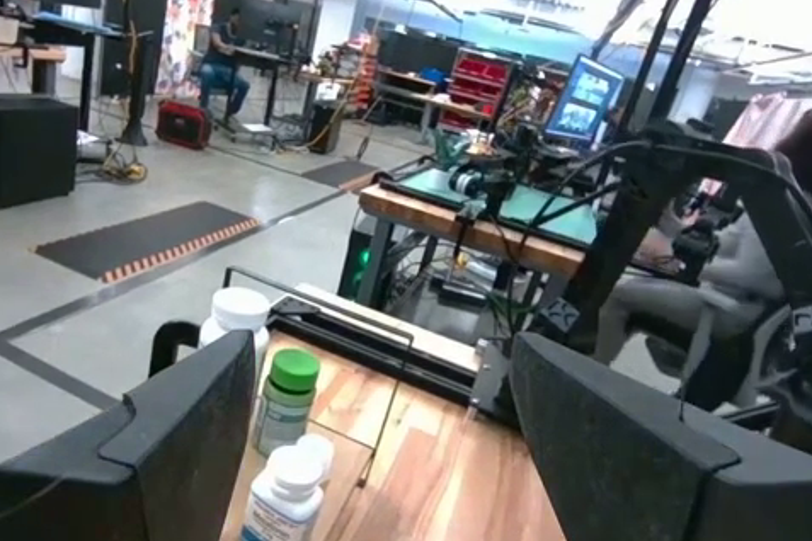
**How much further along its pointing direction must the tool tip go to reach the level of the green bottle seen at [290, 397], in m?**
0.324

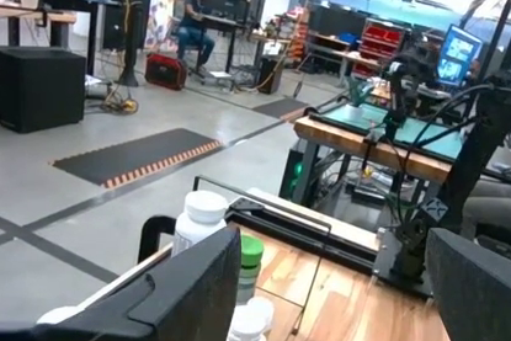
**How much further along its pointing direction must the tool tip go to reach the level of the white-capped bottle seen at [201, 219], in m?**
0.349

